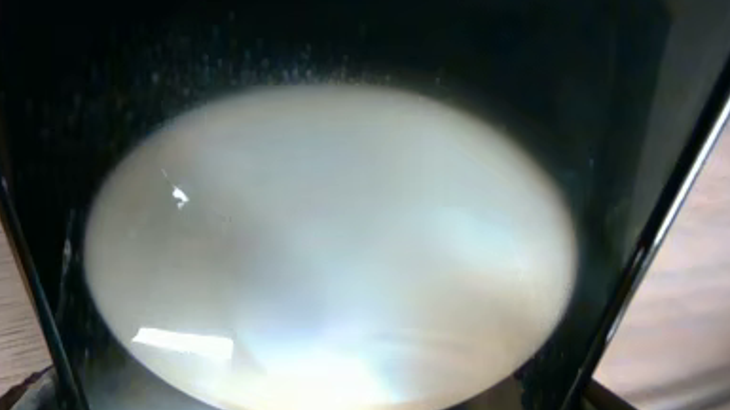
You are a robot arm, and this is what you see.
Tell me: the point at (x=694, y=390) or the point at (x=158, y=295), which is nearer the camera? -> The point at (x=158, y=295).
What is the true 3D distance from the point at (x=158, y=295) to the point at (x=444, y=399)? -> 0.039 m.
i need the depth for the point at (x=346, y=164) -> 0.060 m.
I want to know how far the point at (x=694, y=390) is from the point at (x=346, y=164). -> 0.214 m.
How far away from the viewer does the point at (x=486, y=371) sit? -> 0.078 m.
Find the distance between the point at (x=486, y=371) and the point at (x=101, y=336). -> 0.047 m.
